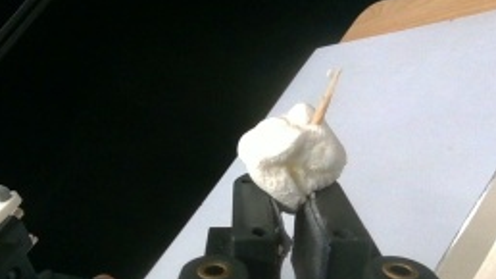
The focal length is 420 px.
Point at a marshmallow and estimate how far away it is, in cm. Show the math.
Location: (291, 152)
Edge pixels: (256, 182), (327, 129)
Size in pixels = √((327 - 256)² + (182 - 129)²) = 89 px
Actual size ≈ 2.1 cm
Distance = focal length × actual size / size in pixels = 420 × 2.1 / 89 = 9.9 cm
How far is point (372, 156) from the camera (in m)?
0.33
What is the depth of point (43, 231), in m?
1.01
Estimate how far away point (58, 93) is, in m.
0.97
